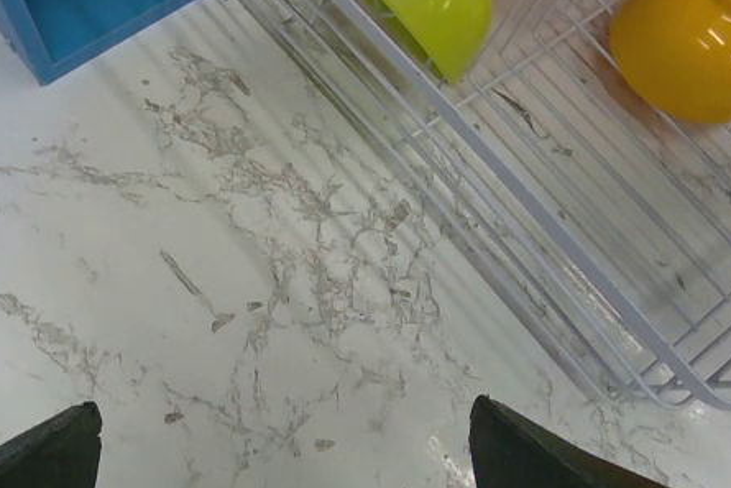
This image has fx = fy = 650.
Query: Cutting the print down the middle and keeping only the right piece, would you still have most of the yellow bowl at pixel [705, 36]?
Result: Yes
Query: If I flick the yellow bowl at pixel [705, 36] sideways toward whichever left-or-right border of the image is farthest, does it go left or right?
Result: Left
